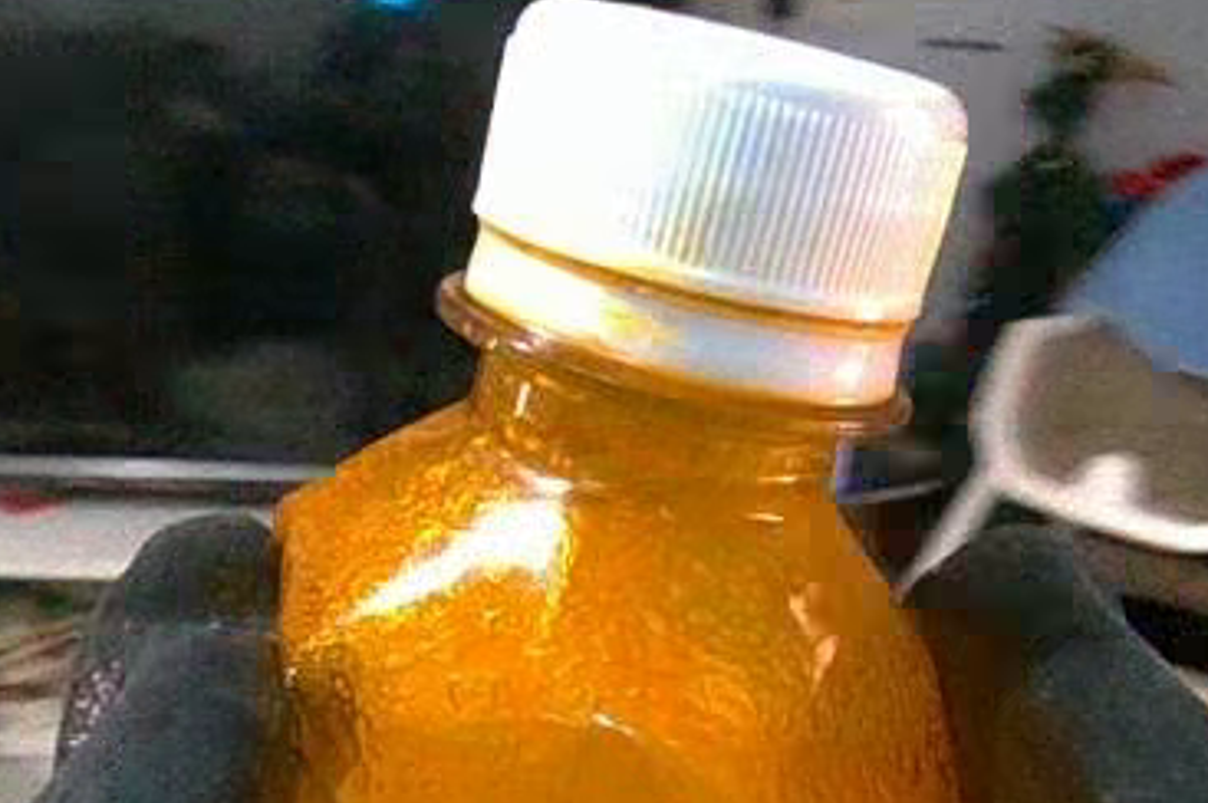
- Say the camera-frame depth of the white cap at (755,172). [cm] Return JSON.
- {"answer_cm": 6.8}
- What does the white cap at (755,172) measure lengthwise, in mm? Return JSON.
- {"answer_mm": 25}
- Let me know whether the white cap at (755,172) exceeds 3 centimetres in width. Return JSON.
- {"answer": false}
